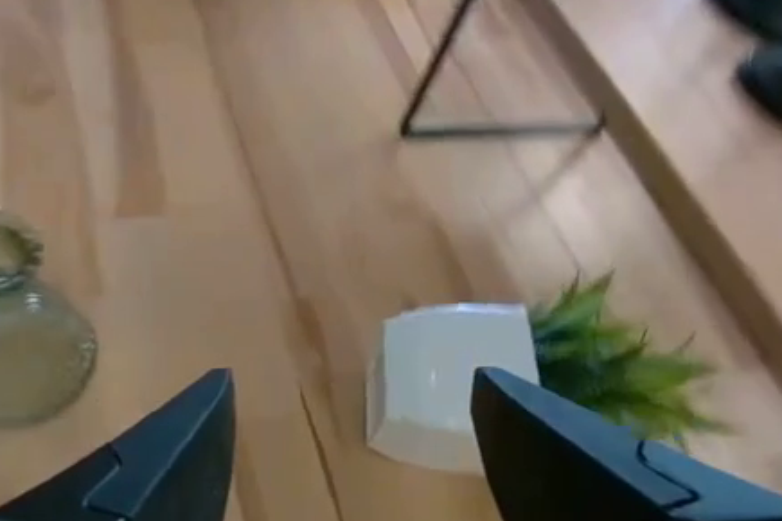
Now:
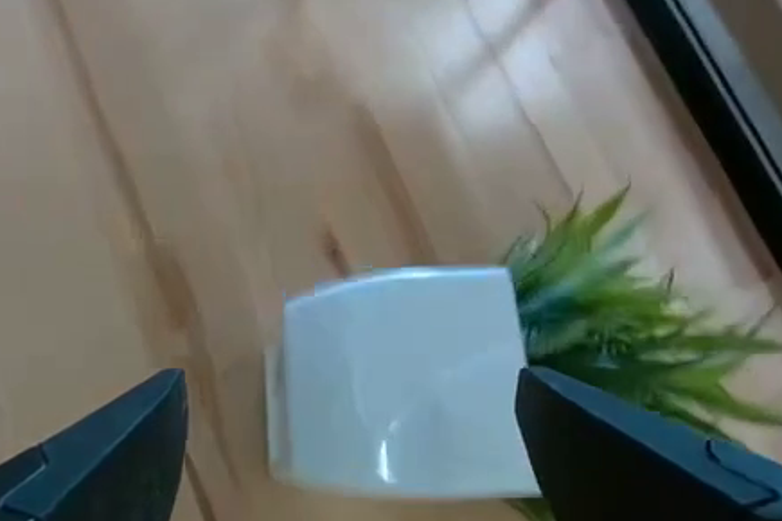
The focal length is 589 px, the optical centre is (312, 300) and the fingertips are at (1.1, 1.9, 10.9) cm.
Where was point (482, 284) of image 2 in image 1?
[508, 318]
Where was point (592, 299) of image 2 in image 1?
[577, 330]
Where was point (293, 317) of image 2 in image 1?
[390, 328]
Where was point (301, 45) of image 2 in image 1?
[395, 183]
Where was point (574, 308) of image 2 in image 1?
[565, 335]
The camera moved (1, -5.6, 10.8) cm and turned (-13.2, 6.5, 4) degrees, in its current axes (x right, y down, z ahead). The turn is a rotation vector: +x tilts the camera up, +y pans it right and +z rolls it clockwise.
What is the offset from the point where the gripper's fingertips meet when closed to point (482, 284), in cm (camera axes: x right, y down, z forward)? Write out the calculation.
In image 1: (508, 318)
Lens distortion: small
Without the rotation = (508, 318) rotated by (13.2, -6.5, -4) degrees = (435, 171)
Parallax in y = 171 - 284 = -113 px
Pixels from centre = 171 - 300 = -129 px
Depth = (focal length * move down - pixels from centre * move ahead) / parallax = (589 * (-5.6) - (-129) * 10.8) / (-113) = (-3298.4 - (-1393.2)) / (-113) = -1905.2 / (-113) = 16.9 cm
Right of the camera = (x - centre x) * depth / focal length = (482 - 312) * 16.9 / 589 = 4.9 cm
Down from the camera = (y - centre y) * depth / focal length = (284 - 300) * 16.9 / 589 = -0.5 cm
From the fingertips = (right, down, depth) - fingertips = (4.9, -0.5, 16.9) - (1.1, 1.9, 10.9) = (3.8, -2.4, 6.0) cm
Between the fingers? no
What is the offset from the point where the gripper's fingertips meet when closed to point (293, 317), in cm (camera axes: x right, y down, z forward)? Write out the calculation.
In image 1: (390, 328)
Lens distortion: small
Without the rotation = (390, 328) rotated by (13.2, -6.5, -4) degrees = (320, 188)
Parallax in y = 188 - 317 = -129 px
Pixels from centre = 188 - 300 = -112 px
Depth = (focal length * move down - pixels from centre * move ahead) / parallax = (589 * (-5.6) - (-112) * 10.8) / (-129) = (-3298.4 - (-1209.6)) / (-129) = -2088.8 / (-129) = 16.2 cm
Right of the camera = (x - centre x) * depth / focal length = (293 - 312) * 16.2 / 589 = -0.5 cm
Down from the camera = (y - centre y) * depth / focal length = (317 - 300) * 16.2 / 589 = 0.5 cm
From the fingertips = (right, down, depth) - fingertips = (-0.5, 0.5, 16.2) - (1.1, 1.9, 10.9) = (-1.6, -1.4, 5.3) cm
Between the fingers? no
